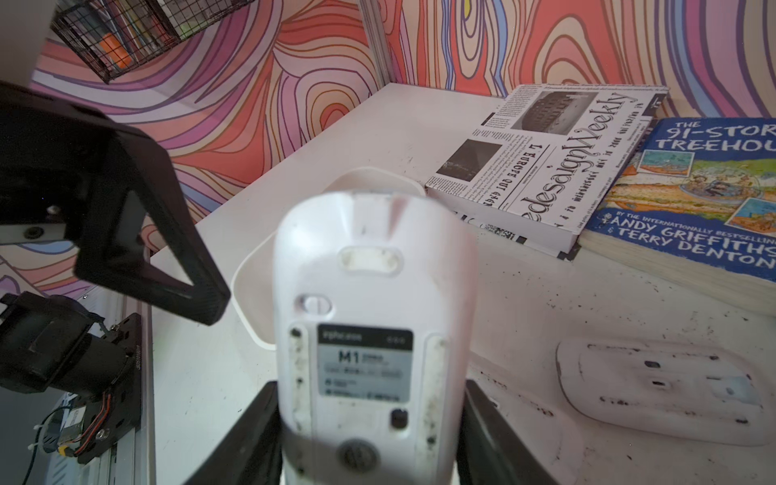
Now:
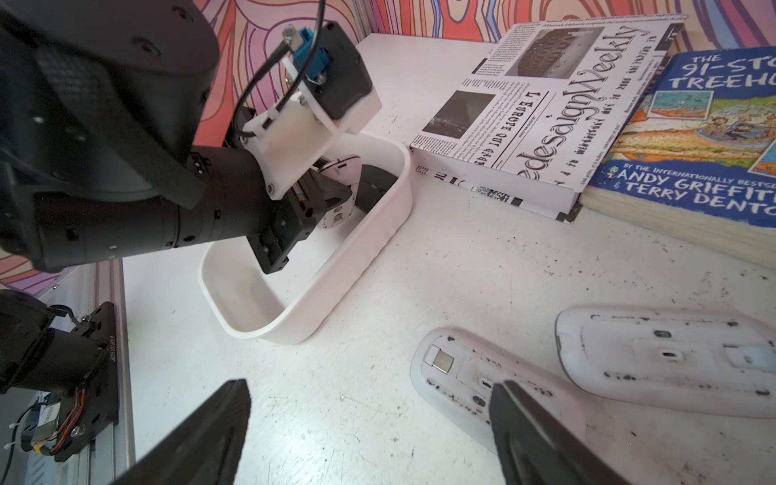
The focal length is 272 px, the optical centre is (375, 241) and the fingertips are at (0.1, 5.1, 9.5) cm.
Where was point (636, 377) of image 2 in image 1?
[628, 403]
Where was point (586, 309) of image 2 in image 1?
[584, 339]
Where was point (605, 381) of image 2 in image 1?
[601, 405]
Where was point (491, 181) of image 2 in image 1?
[498, 220]
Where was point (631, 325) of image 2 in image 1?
[624, 355]
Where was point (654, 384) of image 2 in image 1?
[645, 410]
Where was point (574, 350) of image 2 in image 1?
[572, 375]
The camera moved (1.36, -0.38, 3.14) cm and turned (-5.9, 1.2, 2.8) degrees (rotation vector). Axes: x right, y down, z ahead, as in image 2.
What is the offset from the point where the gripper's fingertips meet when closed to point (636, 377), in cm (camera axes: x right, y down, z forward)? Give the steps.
Match in image 1: (628, 403)
Lens distortion: small, but non-square pixels can throw off triangulation
Depth ≈ 16.7 cm
Right of the camera ≈ 16.1 cm
Down from the camera ≈ 7.8 cm
From the fingertips = (right, down, depth) − fingertips = (16.1, 7.8, 16.7) − (0.1, 5.1, 9.5) = (16.0, 2.7, 7.2) cm
Would the fingertips close on that exact spot? no
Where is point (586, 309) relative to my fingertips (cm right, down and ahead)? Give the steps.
Match in image 1: (584, 339)
Lens distortion: small
Without the rotation = (584, 339) rotated by (5.9, -1.2, -2.8) degrees = (573, 298)
Shift in x = 573 − 586 = -13 px
Pixels from centre = 573 − 375 = 198 px
Depth = (focal length × move right − pixels from centre × move ahead) ÷ shift = (272 × 1.36 − 198 × 3.14) ÷ (-13) = (369.92 − 621.72) ÷ (-13) = -251.8 ÷ (-13) = 19.4 cm
Right of the camera ≈ 15.2 cm
Down from the camera ≈ 4.5 cm
From the fingertips = (right, down, depth) − fingertips = (15.2, 4.5, 19.4) − (0.1, 5.1, 9.5) = (15.1, -0.6, 9.9) cm
Would the fingertips close on that exact spot? no
